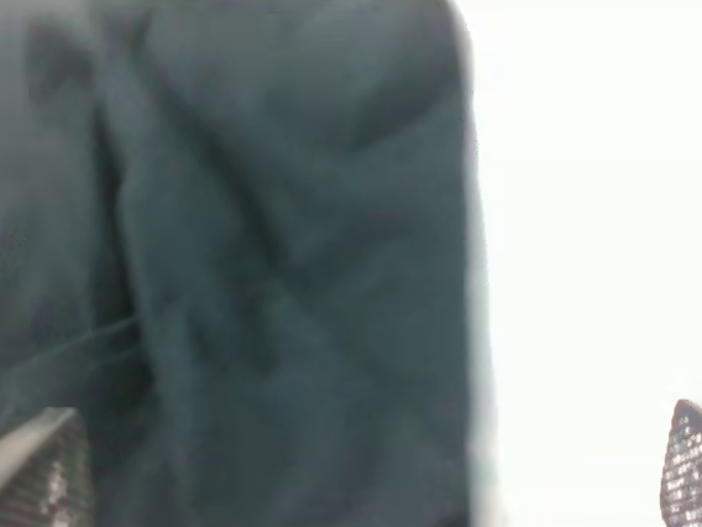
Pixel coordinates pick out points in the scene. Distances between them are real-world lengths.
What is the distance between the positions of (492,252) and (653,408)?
0.248ft

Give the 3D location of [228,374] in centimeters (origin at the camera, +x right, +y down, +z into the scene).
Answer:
(-4.7, 4.2, 28.7)

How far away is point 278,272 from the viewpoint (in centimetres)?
29.8

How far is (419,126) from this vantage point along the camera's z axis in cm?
29.8

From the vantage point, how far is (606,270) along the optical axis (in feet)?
0.883

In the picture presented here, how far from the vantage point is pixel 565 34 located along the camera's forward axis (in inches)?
11.50

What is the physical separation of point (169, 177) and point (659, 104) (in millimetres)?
189

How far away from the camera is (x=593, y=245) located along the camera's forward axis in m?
0.272

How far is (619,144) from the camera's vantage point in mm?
279

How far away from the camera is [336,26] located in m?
0.305

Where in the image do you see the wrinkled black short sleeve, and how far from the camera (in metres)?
(284, 282), 0.297 metres

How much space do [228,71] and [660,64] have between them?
0.166 m

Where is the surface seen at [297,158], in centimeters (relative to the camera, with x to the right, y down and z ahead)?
(-2.1, -4.1, 29.9)

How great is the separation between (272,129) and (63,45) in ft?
0.344

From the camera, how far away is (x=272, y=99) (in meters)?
0.302
